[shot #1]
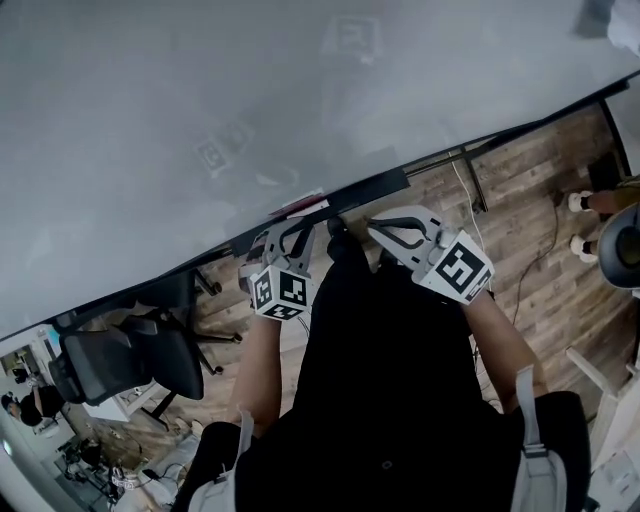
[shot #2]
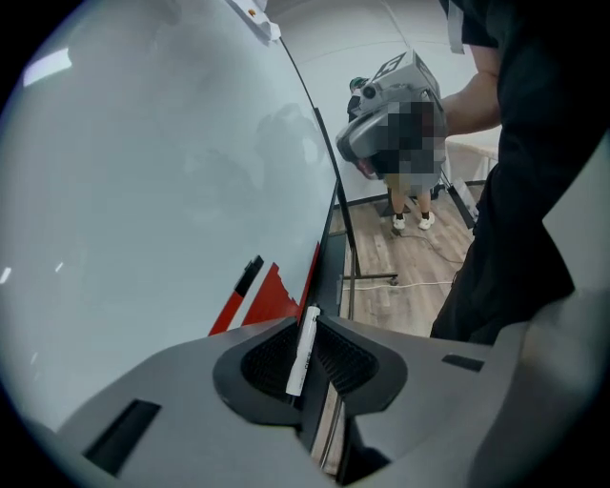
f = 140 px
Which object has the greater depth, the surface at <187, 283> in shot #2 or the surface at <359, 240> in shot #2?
the surface at <359, 240> in shot #2
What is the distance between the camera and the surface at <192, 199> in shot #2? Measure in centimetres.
7.2 centimetres
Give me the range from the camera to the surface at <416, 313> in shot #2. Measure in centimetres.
71.3 centimetres
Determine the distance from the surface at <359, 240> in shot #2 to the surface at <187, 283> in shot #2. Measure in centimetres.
148.6 centimetres
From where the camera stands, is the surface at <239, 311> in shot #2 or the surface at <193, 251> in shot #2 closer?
the surface at <193, 251> in shot #2
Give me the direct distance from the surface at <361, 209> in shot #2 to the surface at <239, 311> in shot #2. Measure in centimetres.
203.6 centimetres
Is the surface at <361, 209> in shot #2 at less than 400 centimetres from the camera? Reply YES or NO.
YES
